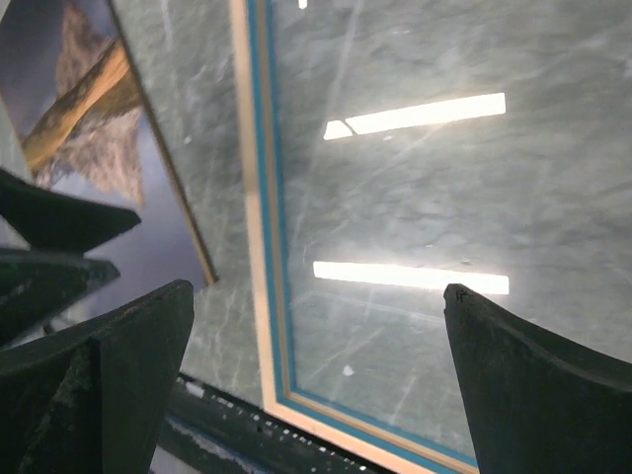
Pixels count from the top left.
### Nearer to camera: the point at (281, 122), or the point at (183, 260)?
the point at (281, 122)

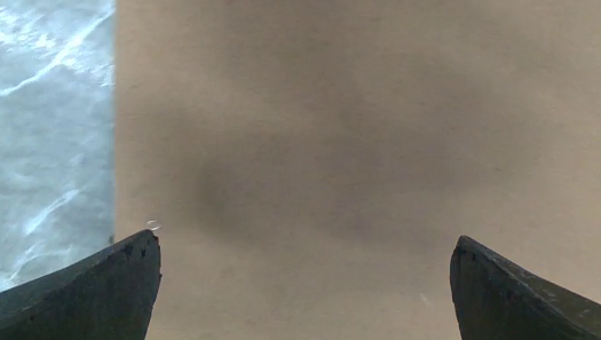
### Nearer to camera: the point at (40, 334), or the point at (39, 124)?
the point at (40, 334)

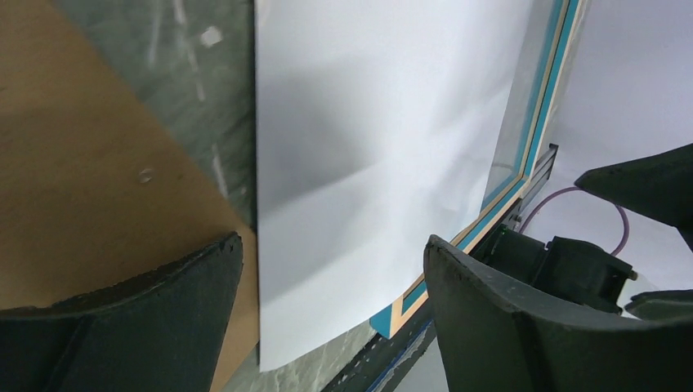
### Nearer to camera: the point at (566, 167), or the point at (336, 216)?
the point at (336, 216)

